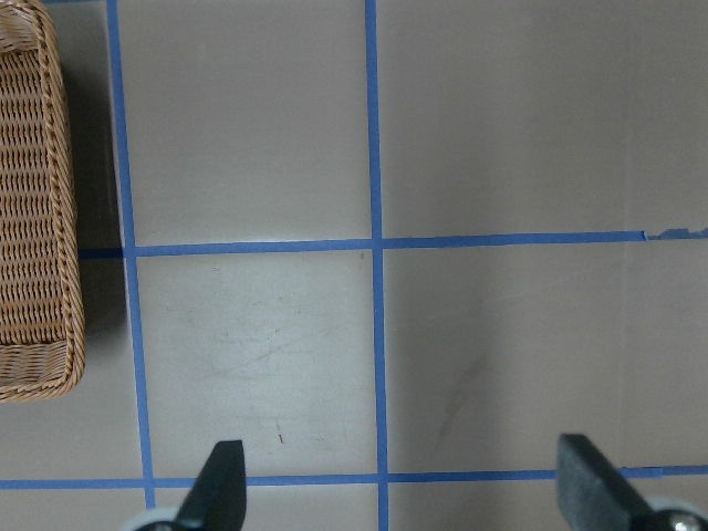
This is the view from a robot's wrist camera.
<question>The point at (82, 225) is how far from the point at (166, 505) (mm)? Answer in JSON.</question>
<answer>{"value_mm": 296}</answer>
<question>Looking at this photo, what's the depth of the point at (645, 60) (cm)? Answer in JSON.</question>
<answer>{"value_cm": 46.8}</answer>
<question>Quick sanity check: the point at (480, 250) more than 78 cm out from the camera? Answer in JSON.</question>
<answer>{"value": false}</answer>
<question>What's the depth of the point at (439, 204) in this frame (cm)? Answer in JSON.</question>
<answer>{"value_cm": 48.6}</answer>
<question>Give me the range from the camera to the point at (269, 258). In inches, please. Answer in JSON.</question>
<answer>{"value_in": 19.5}</answer>
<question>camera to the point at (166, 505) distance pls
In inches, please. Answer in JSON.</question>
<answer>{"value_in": 20.7}</answer>
